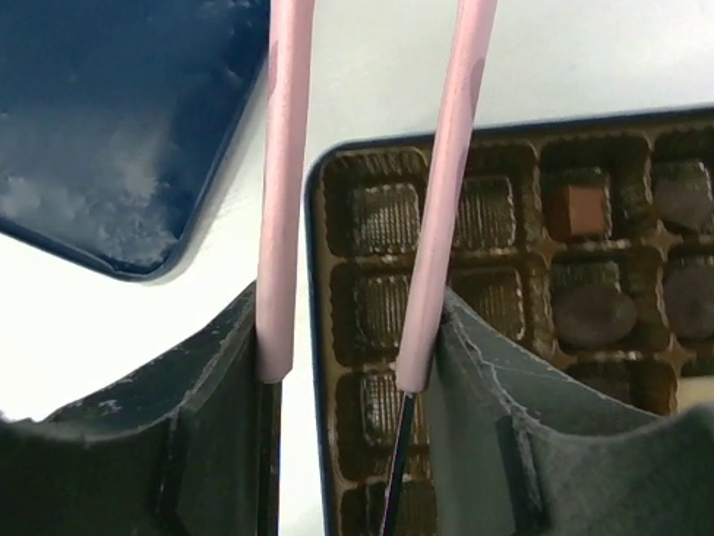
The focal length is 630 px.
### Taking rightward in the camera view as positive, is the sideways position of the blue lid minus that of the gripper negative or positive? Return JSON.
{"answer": "negative"}

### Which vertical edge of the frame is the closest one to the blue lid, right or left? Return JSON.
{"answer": "left"}

